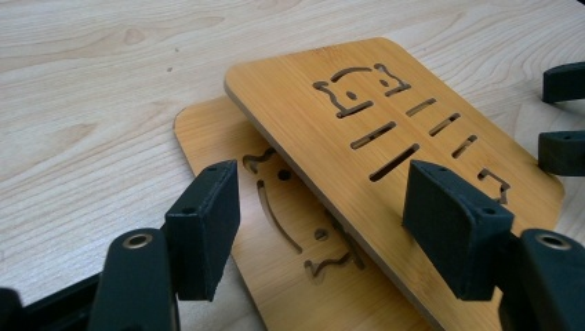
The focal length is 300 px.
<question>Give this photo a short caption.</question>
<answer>Robot gripper over wooden trivets</answer>
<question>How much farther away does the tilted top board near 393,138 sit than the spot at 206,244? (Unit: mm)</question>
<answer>62 millimeters</answer>
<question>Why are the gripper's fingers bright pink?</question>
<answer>They aren't pink; the gripper's fingers are black or very dark.</answer>
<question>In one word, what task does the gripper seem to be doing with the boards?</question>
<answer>Stacking</answer>
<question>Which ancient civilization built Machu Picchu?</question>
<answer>The Inca</answer>
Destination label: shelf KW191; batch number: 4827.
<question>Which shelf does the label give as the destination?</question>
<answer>Shelf KW191</answer>
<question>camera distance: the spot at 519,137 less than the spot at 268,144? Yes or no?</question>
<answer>No</answer>
